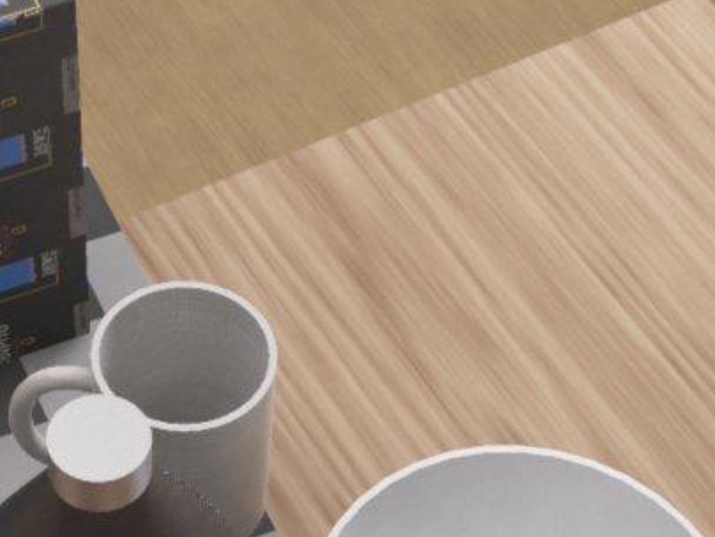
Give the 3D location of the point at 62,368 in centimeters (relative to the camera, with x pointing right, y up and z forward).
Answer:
(-12.4, -4.2, 89.0)

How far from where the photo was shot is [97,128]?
202.4cm

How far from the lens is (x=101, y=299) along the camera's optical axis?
1.03 meters

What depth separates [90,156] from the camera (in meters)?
2.00

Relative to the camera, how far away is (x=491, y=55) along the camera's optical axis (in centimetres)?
212.2

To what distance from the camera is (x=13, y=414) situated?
90.5 cm

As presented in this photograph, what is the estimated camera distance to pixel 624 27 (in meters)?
1.17

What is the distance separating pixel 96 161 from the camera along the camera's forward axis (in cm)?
199.8

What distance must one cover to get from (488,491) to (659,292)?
0.600 feet

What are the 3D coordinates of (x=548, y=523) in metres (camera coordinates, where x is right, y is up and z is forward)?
(0.083, -0.111, 0.929)

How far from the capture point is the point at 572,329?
40.89 inches
